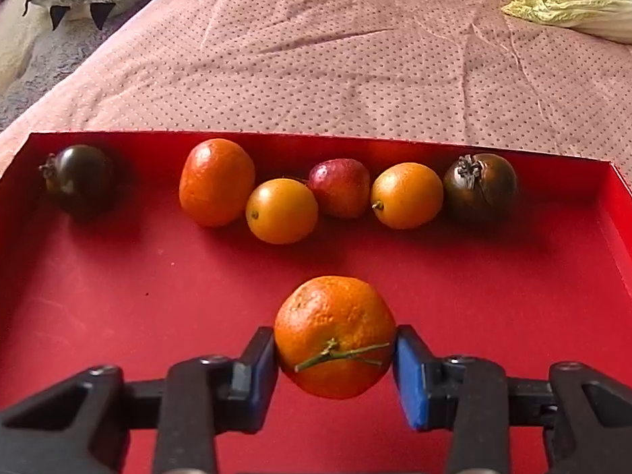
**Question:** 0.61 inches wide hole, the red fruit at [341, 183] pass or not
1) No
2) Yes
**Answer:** 1) No

